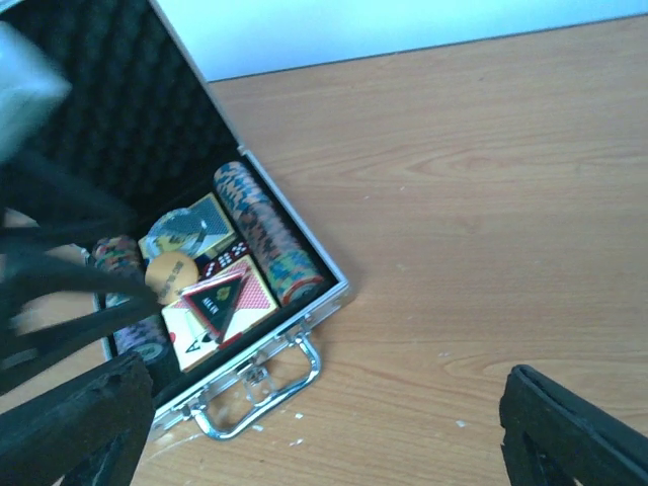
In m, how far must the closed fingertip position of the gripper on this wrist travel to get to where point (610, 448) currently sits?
0.055

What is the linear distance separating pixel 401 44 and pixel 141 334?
17.99 inches

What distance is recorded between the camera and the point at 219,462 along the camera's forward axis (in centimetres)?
29.6

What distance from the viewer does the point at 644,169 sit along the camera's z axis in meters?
0.323

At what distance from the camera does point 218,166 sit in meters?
0.414

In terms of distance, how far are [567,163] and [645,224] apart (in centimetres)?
7.9

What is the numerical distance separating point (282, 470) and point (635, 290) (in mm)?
282

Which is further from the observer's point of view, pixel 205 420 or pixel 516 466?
pixel 205 420

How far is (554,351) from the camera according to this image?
0.272 meters

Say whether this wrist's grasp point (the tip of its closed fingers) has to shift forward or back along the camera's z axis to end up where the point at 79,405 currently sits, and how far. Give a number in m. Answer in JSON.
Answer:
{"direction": "back", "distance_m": 0.025}

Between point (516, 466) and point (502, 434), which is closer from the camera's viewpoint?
point (516, 466)

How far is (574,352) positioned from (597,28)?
362 millimetres

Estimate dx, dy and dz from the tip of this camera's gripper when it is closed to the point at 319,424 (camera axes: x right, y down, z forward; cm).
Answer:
(-0.5, 10.3, 19.5)

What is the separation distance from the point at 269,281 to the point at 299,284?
0.034m

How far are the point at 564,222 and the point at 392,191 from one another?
148 mm

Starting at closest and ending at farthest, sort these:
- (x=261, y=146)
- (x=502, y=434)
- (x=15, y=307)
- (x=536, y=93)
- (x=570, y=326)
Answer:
(x=15, y=307) → (x=502, y=434) → (x=570, y=326) → (x=536, y=93) → (x=261, y=146)

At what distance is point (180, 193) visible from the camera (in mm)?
410

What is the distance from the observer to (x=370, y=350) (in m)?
0.309

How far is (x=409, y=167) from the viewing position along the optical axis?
39.4 centimetres

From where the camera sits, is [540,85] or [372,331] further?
[540,85]

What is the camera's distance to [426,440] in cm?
26.6

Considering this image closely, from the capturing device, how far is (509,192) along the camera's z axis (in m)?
0.348

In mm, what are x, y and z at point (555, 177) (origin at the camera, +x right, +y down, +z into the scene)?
(202, -55, 343)

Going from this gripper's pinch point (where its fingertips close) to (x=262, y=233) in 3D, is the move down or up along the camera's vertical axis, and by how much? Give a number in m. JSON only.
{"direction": "up", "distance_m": 0.039}

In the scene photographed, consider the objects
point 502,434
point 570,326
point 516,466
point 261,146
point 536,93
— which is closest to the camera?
point 516,466

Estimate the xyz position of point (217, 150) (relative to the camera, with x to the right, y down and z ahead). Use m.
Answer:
(-0.114, -0.097, 0.422)

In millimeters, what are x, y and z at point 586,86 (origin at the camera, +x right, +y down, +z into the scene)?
(259, -152, 385)
